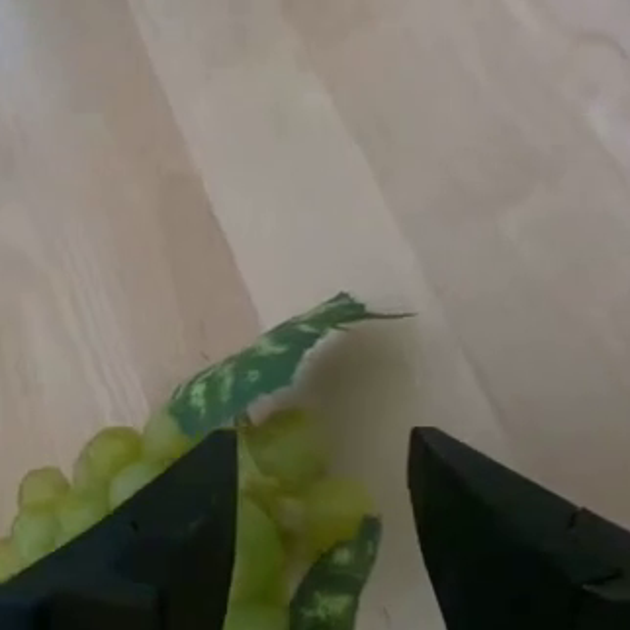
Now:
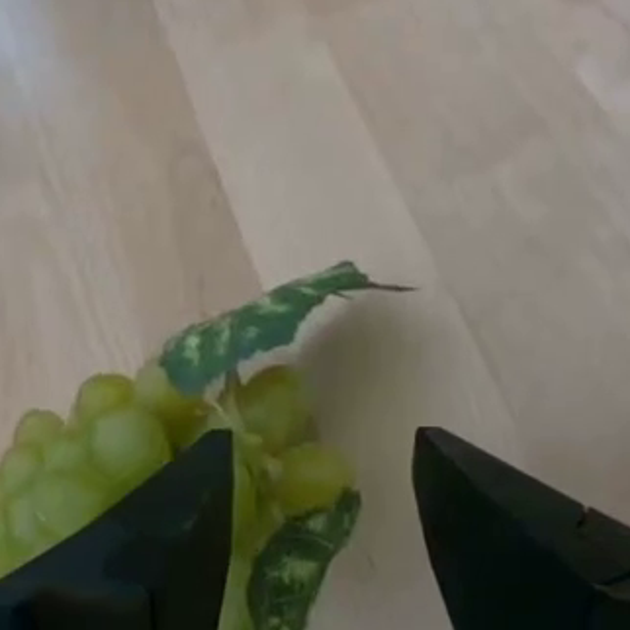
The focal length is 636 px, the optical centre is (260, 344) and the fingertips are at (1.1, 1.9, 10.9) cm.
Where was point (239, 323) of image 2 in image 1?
[241, 368]
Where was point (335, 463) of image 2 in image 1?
[353, 493]
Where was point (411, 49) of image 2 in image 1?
[409, 83]
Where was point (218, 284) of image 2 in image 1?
[216, 327]
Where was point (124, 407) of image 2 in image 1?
[136, 462]
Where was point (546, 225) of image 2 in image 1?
[551, 269]
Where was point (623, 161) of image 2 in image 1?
out of view
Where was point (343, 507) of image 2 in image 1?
[365, 534]
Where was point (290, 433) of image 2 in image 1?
[306, 472]
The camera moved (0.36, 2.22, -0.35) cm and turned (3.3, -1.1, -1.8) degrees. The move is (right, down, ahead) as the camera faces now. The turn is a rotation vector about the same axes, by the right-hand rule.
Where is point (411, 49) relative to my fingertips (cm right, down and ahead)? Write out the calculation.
Match in image 1: (409, 83)
Lens distortion: small
With the camera's turn undone = (409, 83) rotated by (-3.3, 1.1, 1.8) degrees = (426, 129)
Shift in y = 129 - 49 = 80 px
Pixels from centre = 129 - 344 = -215 px
Depth = (focal length × move down - pixels from centre × move ahead) / shift = (636 × 2.22 - (-215) × (-0.35)) / 80 = (1411.92 - 75.25) / 80 = 1336.67 / 80 = 16.7 cm
Right of the camera = (x - centre x) × depth / focal length = (411 - 260) × 16.7 / 636 = 4.0 cm
Down from the camera = (y - centre y) × depth / focal length = (49 - 344) × 16.7 / 636 = -7.7 cm
Offset = (right, down, depth) - fingertips = (4.0, -7.7, 16.7) - (1.1, 1.9, 10.9) = (2.9, -9.6, 5.8) cm
Would closing now pinch that exact spot? no
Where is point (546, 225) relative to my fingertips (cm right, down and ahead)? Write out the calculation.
Match in image 1: (551, 269)
Lens distortion: small
With the camera's turn undone = (551, 269) rotated by (-3.3, 1.1, 1.8) degrees = (566, 315)
Shift in y = 315 - 225 = 90 px
Pixels from centre = 315 - 344 = -29 px
Depth = (focal length × move down - pixels from centre × move ahead) / shift = (636 × 2.22 - (-29) × (-0.35)) / 90 = (1411.92 - 10.15) / 90 = 1401.77 / 90 = 15.6 cm
Right of the camera = (x - centre x) × depth / focal length = (546 - 260) × 15.6 / 636 = 7.0 cm
Down from the camera = (y - centre y) × depth / focal length = (225 - 344) × 15.6 / 636 = -2.9 cm
Offset = (right, down, depth) - fingertips = (7.0, -2.9, 15.6) - (1.1, 1.9, 10.9) = (5.9, -4.8, 4.7) cm
Would closing now pinch that exact spot? no
